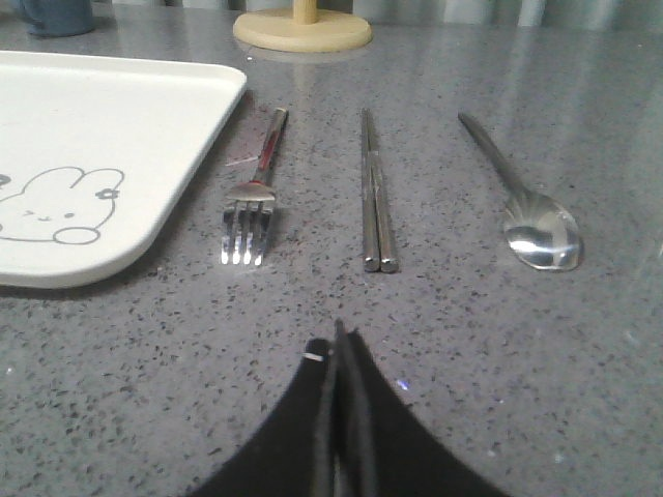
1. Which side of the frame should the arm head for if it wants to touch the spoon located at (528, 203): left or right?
right
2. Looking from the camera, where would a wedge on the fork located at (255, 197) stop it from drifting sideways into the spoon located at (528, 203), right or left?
right
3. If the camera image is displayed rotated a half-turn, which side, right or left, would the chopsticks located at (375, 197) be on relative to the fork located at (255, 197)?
left
